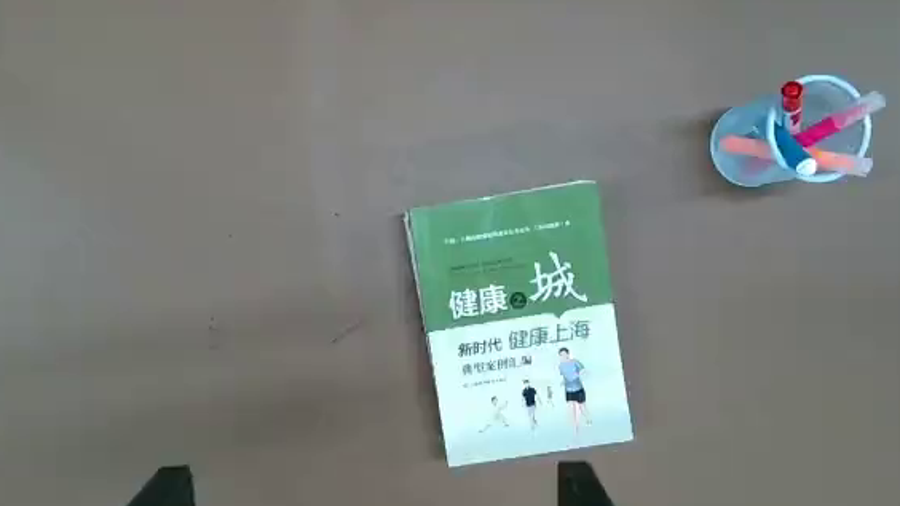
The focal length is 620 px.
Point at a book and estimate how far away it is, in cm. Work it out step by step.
Pixel: (511, 267)
Endpoints: (500, 195), (539, 454)
Size in pixels = sqrt((539 - 500)**2 + (454 - 195)**2) = 262 px
Actual size ~ 24.0 cm
Depth = focal length * actual size / size in pixels = 620 * 24.0 / 262 = 56.8 cm
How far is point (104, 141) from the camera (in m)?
0.590
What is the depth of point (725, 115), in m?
0.600
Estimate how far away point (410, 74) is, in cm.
60.0
